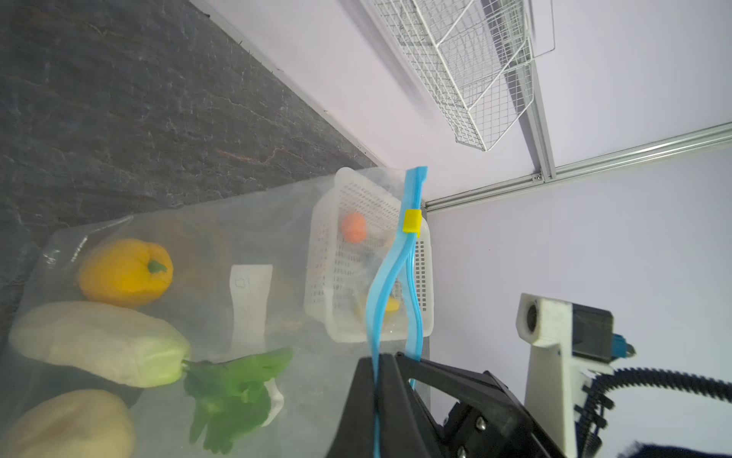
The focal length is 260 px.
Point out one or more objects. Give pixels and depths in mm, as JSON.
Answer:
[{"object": "yellow slider", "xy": [412, 226], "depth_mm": 155}, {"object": "blue zipper", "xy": [408, 254], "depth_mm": 147}]

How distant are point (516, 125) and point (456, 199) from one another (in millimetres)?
343

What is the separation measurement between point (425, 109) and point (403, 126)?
0.07 m

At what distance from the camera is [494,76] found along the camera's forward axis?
48.0 centimetres

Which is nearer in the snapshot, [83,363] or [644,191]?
[83,363]

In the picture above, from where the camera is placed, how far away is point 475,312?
0.82 m

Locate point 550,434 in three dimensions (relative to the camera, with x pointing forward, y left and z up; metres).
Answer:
(0.156, -0.109, -0.119)

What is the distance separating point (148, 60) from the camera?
0.33 m

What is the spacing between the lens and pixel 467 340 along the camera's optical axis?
2.648ft

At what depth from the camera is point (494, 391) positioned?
0.17 meters

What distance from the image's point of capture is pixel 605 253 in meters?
0.67

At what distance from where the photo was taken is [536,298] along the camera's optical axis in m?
0.18

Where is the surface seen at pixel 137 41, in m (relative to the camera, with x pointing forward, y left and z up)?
(0.321, 0.292, 0.215)

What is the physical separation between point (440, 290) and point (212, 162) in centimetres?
77.1

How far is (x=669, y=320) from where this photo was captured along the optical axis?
1.886 ft

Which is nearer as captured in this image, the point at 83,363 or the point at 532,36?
the point at 83,363

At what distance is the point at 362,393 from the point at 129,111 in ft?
1.32

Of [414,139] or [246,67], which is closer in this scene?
[246,67]
